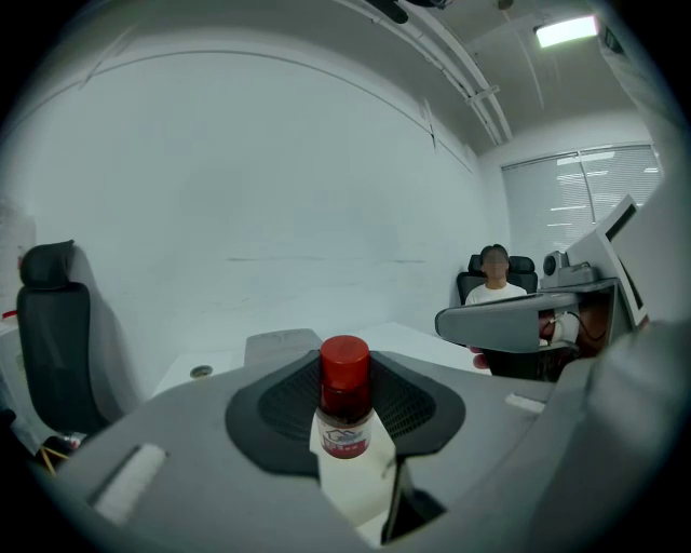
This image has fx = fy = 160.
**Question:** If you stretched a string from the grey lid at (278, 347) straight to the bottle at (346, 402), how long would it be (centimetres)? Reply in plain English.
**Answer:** The real-world distance between the grey lid at (278, 347) and the bottle at (346, 402) is approximately 33.3 cm.

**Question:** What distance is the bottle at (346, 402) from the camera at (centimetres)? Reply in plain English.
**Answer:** The bottle at (346, 402) is at a depth of 8.9 cm.

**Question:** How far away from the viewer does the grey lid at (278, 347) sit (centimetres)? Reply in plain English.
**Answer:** Along the camera's viewing axis, the grey lid at (278, 347) is 36.2 cm out.

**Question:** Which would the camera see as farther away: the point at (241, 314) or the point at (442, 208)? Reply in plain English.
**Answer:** Given the point at (241, 314) and the point at (442, 208), the farther one from the lens is the point at (442, 208).

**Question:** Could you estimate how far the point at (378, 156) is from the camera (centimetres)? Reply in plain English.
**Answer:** The distance between the lens and the point at (378, 156) is 73.4 cm.

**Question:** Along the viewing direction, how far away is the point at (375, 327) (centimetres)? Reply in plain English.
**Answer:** The camera sees the point at (375, 327) at a depth of 71.6 cm.

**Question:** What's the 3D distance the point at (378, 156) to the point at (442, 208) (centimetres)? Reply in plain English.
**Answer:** Going straight from the point at (378, 156) to the point at (442, 208) covers 63.4 cm.

